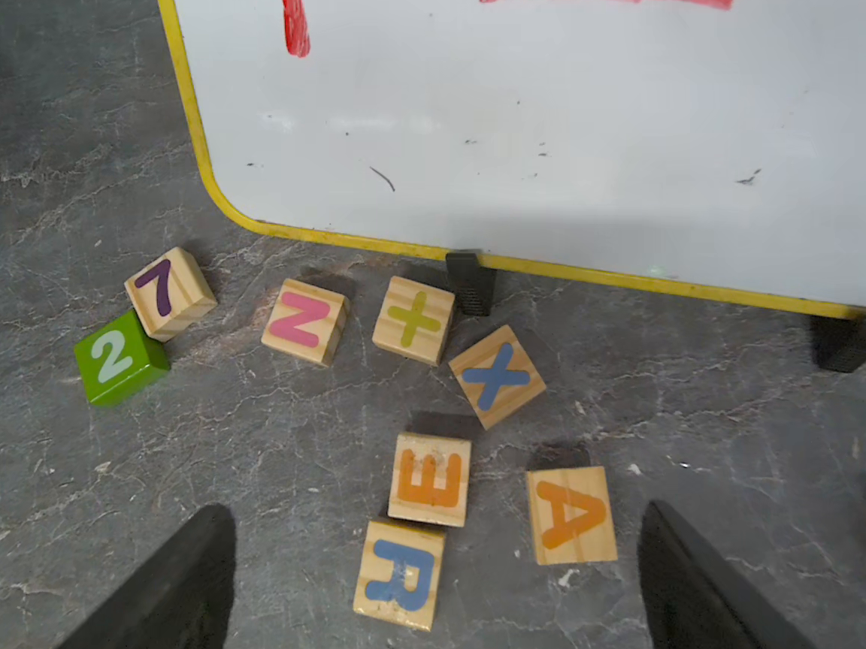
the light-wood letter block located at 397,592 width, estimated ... 3 centimeters
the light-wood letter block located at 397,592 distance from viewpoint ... 19 centimeters
